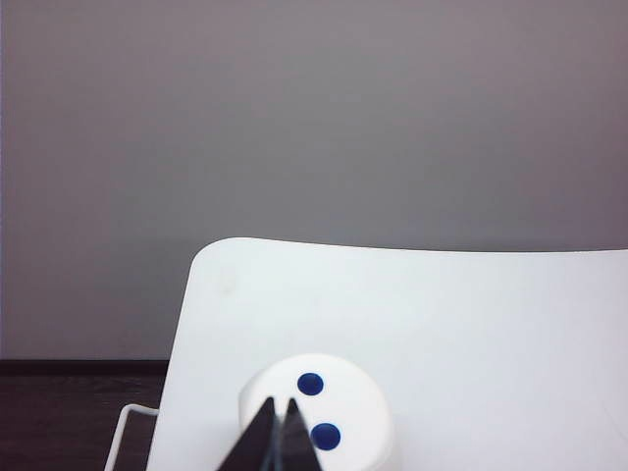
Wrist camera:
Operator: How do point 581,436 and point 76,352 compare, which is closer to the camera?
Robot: point 581,436
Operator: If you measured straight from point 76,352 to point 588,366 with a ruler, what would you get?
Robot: about 104.7 centimetres
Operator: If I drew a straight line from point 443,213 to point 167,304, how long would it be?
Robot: about 61.1 centimetres
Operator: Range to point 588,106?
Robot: about 76.1 centimetres
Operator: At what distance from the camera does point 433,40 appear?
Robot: about 68.5 centimetres
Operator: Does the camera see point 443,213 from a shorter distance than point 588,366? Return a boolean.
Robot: false
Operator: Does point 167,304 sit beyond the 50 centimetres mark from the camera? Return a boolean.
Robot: true
